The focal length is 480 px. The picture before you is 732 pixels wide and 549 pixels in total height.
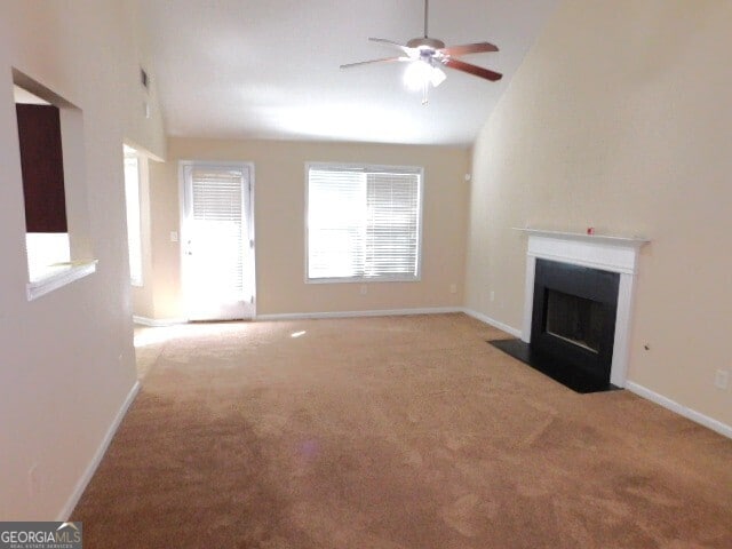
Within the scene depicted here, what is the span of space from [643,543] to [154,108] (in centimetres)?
542

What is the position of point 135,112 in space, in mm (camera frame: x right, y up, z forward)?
(-1964, 1379, 4051)

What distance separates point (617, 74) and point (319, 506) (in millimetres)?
4114

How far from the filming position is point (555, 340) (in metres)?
4.98

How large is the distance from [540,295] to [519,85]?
94.6 inches

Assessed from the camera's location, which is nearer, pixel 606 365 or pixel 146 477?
pixel 146 477

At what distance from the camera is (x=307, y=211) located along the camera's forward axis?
21.0 feet

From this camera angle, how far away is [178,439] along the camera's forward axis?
3.08 meters

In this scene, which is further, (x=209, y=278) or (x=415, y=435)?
(x=209, y=278)

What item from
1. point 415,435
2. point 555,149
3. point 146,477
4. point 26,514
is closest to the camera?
point 26,514

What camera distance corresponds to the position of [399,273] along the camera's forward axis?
6.89 m

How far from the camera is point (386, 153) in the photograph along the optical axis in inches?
259

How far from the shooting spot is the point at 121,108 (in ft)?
11.7

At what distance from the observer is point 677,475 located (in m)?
2.75

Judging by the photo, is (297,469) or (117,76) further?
(117,76)

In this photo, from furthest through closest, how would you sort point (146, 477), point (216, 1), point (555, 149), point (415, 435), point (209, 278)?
point (209, 278)
point (555, 149)
point (216, 1)
point (415, 435)
point (146, 477)

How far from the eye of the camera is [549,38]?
4855mm

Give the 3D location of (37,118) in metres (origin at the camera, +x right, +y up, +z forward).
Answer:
(-1.79, 0.85, 2.58)

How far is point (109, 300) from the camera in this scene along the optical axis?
10.3ft

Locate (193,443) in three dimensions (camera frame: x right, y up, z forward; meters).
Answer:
(-1.10, -1.08, 3.04)

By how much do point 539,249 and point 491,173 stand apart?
1544mm

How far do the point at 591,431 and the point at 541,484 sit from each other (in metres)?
0.87

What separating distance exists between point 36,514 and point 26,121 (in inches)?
77.7
